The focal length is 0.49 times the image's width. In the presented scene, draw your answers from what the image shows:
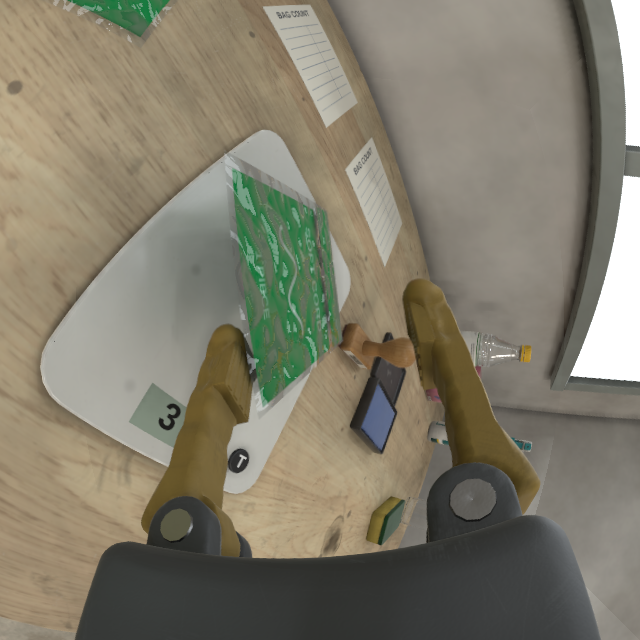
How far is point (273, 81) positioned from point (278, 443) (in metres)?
0.313

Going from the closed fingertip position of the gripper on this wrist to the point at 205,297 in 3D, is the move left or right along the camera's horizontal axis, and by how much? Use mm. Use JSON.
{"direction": "left", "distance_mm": 66}

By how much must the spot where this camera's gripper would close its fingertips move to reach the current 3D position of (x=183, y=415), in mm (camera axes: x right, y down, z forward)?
(-78, 47, 19)

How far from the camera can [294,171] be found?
0.716ft

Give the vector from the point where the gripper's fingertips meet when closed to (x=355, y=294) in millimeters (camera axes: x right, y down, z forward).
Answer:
(37, -34, 210)

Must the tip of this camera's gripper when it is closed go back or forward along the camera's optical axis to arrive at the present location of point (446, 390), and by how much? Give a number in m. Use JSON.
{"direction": "back", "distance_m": 0.058}

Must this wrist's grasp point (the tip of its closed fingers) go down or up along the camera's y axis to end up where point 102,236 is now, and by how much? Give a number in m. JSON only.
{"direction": "up", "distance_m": 0.047}

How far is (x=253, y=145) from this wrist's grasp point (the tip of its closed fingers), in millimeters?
138

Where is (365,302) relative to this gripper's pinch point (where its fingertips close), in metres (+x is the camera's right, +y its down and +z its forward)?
(0.052, -0.026, 0.232)

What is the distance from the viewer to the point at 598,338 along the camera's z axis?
0.487 m

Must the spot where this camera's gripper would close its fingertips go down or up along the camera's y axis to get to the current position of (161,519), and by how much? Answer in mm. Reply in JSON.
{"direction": "down", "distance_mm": 43}

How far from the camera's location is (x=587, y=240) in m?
0.363

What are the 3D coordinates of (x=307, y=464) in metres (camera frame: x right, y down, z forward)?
(-0.013, 0.145, 0.290)

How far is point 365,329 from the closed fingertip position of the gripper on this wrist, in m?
0.243

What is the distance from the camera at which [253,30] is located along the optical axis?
180mm

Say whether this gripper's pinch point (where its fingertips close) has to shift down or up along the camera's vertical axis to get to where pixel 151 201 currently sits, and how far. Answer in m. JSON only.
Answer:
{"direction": "up", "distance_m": 0.071}

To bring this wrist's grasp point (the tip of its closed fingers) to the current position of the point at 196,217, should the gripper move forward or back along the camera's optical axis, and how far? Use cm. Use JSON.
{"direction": "forward", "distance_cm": 1.9}

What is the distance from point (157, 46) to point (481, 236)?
20.80 inches

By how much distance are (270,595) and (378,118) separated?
0.492 metres

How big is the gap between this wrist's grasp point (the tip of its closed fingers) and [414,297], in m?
0.042
